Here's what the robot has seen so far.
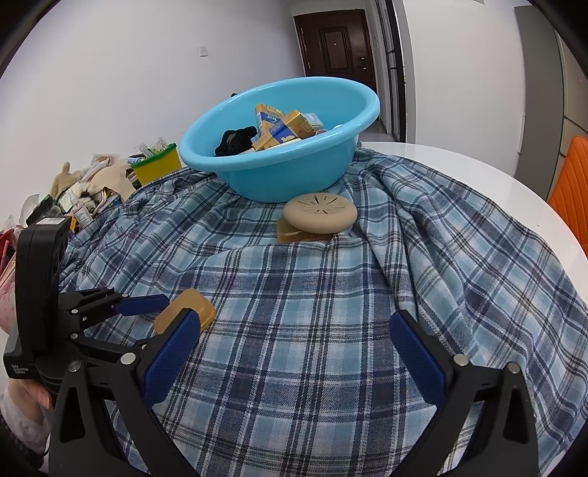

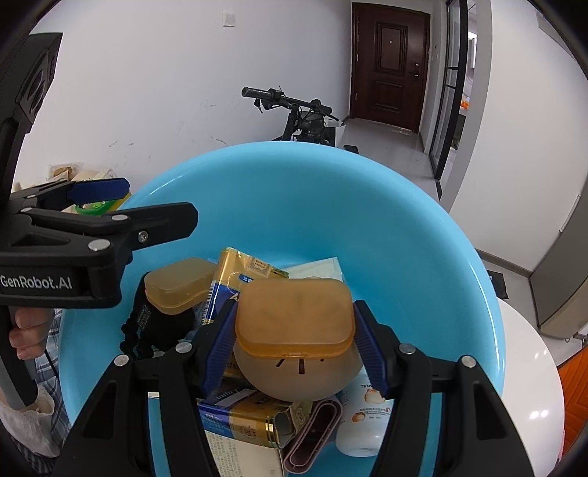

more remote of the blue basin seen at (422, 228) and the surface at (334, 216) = The surface at (334, 216)
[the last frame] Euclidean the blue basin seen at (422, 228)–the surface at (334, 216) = 6.7 cm
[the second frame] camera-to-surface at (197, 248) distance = 19.4 cm
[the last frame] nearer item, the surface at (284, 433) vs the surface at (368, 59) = The surface at (284, 433)
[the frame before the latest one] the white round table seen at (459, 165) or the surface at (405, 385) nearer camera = The surface at (405, 385)
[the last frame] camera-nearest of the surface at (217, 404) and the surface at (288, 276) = The surface at (217, 404)
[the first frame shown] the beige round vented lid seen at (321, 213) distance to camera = 22.7 cm
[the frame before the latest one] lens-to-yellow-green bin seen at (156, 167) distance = 49.8 cm
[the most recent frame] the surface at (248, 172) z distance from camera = 17.0 cm
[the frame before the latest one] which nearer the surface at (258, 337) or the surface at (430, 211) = The surface at (258, 337)
